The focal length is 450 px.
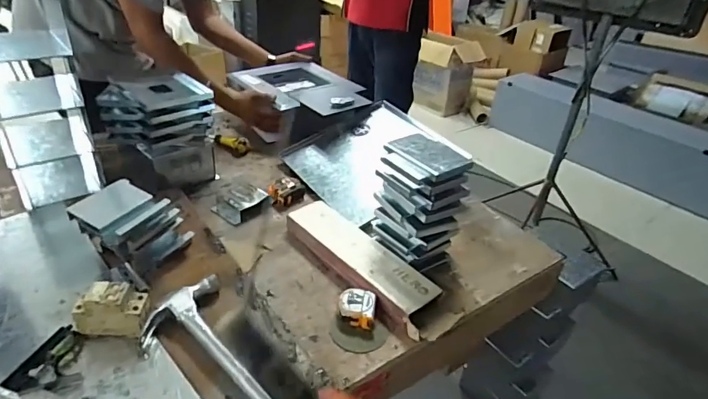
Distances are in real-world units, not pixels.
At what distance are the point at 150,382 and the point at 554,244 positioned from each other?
5.668 ft

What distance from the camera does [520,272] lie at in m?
0.793

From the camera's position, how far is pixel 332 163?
3.396 feet

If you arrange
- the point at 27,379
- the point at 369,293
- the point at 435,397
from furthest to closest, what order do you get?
1. the point at 435,397
2. the point at 369,293
3. the point at 27,379

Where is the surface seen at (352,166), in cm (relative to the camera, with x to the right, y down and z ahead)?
(-0.3, -7.6, 101.7)

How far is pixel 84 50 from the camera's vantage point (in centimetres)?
110.3

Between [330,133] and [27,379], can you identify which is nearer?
[27,379]

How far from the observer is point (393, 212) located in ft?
2.458

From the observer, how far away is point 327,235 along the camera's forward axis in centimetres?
77.9

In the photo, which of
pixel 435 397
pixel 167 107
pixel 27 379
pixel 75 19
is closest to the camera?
pixel 27 379

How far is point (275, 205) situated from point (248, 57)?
670 mm

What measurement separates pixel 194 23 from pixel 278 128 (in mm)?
498

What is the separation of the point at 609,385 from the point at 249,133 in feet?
3.968

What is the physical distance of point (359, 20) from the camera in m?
1.657

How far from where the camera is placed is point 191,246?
2.460 ft

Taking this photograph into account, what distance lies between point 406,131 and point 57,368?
2.661 ft

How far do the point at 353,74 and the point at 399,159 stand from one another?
45.68 inches

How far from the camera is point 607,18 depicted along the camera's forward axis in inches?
54.62

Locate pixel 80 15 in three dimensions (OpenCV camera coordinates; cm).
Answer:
(-64.9, -43.7, 106.1)

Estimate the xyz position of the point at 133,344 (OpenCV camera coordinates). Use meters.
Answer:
(-0.293, 0.193, 0.593)

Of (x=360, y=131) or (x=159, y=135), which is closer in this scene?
(x=159, y=135)

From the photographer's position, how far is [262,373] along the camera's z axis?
0.295 meters
